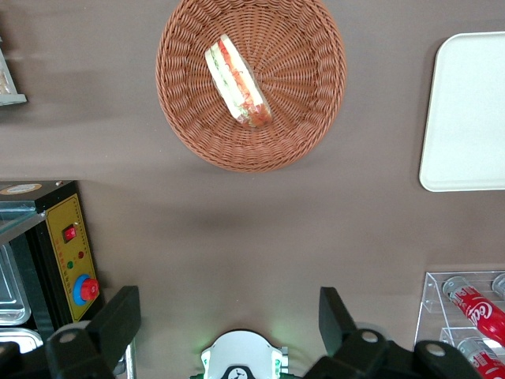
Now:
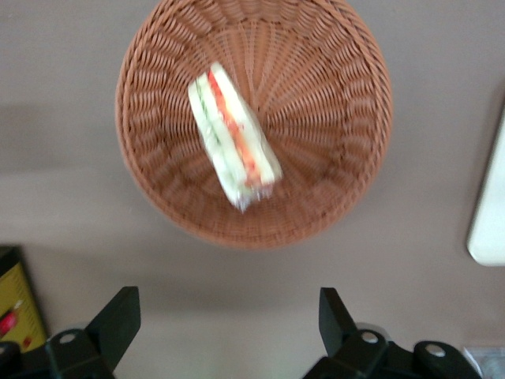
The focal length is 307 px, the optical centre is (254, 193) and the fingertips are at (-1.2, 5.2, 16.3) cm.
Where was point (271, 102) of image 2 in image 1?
[263, 62]
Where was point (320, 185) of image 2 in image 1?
[300, 125]
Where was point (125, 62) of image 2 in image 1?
[163, 33]
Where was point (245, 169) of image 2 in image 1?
[243, 97]
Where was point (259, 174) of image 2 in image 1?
[252, 100]
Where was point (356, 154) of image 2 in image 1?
[324, 100]
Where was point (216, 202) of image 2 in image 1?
[224, 141]
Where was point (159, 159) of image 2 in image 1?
[184, 107]
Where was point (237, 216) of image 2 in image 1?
[240, 150]
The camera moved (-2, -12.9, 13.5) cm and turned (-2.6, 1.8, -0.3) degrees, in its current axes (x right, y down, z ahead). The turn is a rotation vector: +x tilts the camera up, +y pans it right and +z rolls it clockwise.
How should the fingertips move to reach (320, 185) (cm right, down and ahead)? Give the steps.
In image 1: (300, 125)
Lens distortion: small
Corrected for the turn = (300, 125) rotated by (2.6, -1.8, 0.3) degrees = (291, 111)
Parallax in y = 111 − 185 = -74 px
Pixels from centre = 111 − 193 = -82 px
Depth = (focal length × move down − pixels from centre × move ahead) / parallax = (307 × (-12.9) − (-82) × 13.5) / (-74) = (-3960.3 − (-1107)) / (-74) = -2853.3 / (-74) = 38.6 cm
Right of the camera = (x − centre x) × depth / focal length = (320 − 254) × 38.6 / 307 = 8.3 cm
Down from the camera = (y − centre y) × depth / focal length = (185 − 193) × 38.6 / 307 = -1.0 cm
Offset = (right, down, depth) − fingertips = (8.3, -1.0, 38.6) − (-1.2, 5.2, 16.3) = (9.5, -6.2, 22.3) cm
Between the fingers? no
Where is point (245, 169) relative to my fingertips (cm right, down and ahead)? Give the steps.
In image 1: (243, 97)
Lens distortion: small
Corrected for the turn = (243, 97) rotated by (2.6, -1.8, 0.3) degrees = (234, 81)
Parallax in y = 81 − 169 = -88 px
Pixels from centre = 81 − 193 = -112 px
Depth = (focal length × move down − pixels from centre × move ahead) / parallax = (307 × (-12.9) − (-112) × 13.5) / (-88) = (-3960.3 − (-1512)) / (-88) = -2448.3 / (-88) = 27.8 cm
Right of the camera = (x − centre x) × depth / focal length = (245 − 254) × 27.8 / 307 = -0.8 cm
Down from the camera = (y − centre y) × depth / focal length = (169 − 193) × 27.8 / 307 = -2.2 cm
Offset = (right, down, depth) − fingertips = (-0.8, -2.2, 27.8) − (-1.2, 5.2, 16.3) = (0.4, -7.4, 11.5) cm
Between the fingers? no
